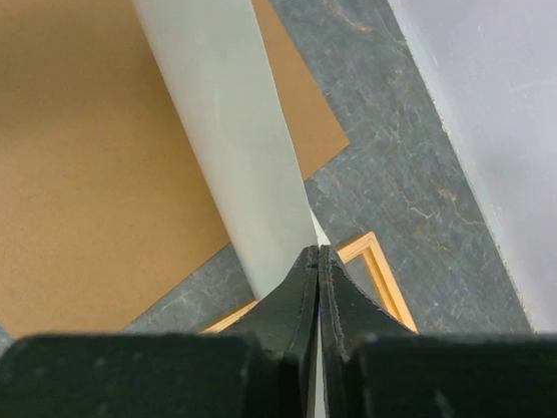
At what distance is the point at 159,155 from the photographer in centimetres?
44.2

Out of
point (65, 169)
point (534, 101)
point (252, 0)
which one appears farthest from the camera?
point (534, 101)

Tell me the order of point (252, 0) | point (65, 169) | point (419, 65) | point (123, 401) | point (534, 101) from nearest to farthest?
point (123, 401)
point (65, 169)
point (252, 0)
point (534, 101)
point (419, 65)

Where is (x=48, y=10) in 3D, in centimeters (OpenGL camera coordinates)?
(-20.6, 17.9, -40.8)

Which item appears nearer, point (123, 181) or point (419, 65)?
point (123, 181)

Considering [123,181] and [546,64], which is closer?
[123,181]

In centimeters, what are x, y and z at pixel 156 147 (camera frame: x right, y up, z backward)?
(-11.9, 6.1, -44.1)

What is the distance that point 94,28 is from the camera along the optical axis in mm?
424

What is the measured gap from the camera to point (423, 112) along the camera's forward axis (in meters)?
0.629

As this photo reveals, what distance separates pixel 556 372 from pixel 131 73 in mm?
460

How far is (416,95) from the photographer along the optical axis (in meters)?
0.629

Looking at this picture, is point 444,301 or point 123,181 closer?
point 123,181

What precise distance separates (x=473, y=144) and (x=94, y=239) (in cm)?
53.5

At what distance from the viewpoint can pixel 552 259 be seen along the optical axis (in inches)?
24.17

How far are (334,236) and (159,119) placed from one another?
240mm

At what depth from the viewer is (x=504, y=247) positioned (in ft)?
2.170

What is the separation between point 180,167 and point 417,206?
1.088ft

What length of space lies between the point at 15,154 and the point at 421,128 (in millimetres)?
499

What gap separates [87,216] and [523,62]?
0.542 meters

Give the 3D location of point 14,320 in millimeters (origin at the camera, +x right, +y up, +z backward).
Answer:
(-217, -92, -380)

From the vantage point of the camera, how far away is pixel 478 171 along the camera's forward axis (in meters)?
0.650

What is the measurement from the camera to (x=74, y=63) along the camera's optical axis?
1.359ft

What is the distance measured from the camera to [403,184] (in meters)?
0.592
